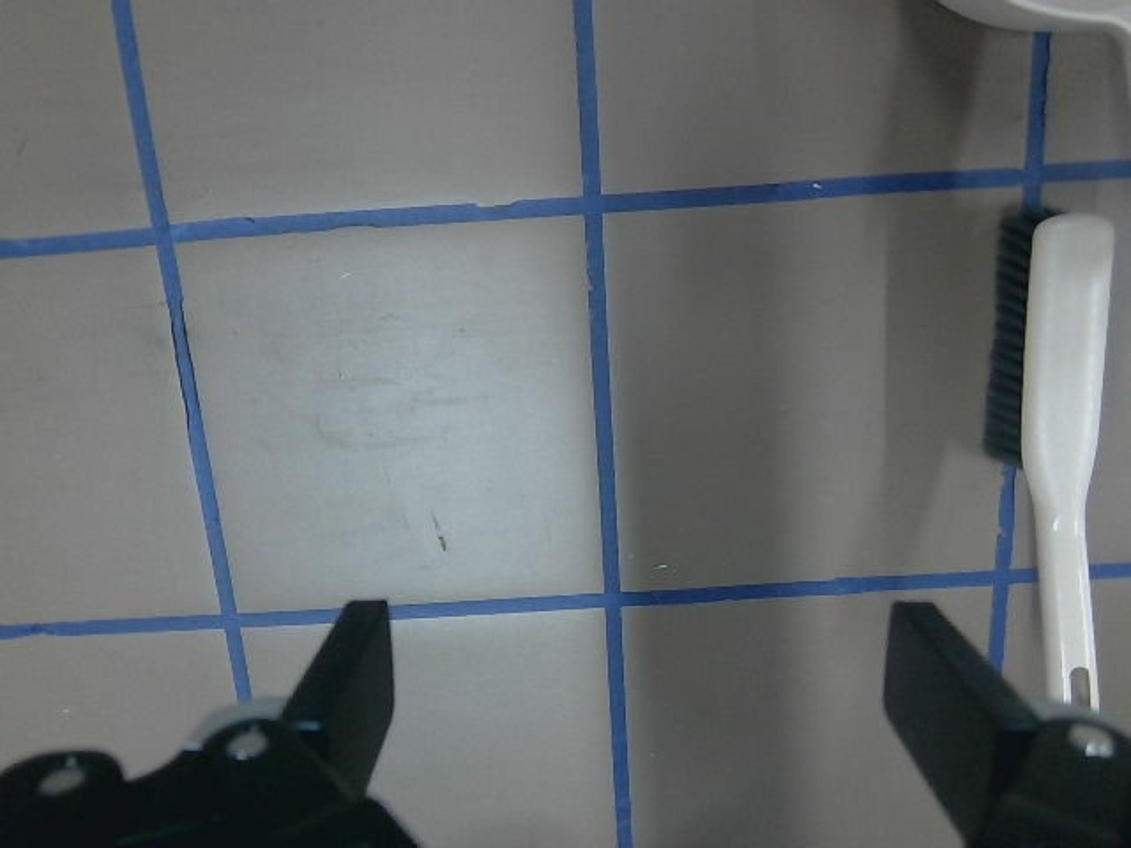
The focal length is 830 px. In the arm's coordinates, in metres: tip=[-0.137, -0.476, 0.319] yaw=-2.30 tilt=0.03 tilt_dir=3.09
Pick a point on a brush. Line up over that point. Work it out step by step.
Brush: pixel (1062, 460)
Where the gripper would land: (601, 360)
Gap right in the image ≈ 0.237 m
Gap up in the image ≈ -0.047 m
Image right, in the arm's axes = (cos(yaw), sin(yaw)) = (cos(-2.30), sin(-2.30)) = (-0.666, -0.746)
Image up, in the arm's axes = (-sin(yaw), cos(yaw)) = (0.746, -0.666)
Move = gap right · image right + gap up · image up = 0.237 · (-0.666, -0.746) + (-0.047) · (0.746, -0.666) = (-0.193, -0.145) m
New position = tip + move = (-0.137, -0.476) + (-0.193, -0.145) = (-0.330, -0.621) m
Length of the move = √((-0.193)² + (-0.145)²) = 0.241 m
Lined up before moving (within 0.02 m)? 0.241 ≥ 0.02, so no
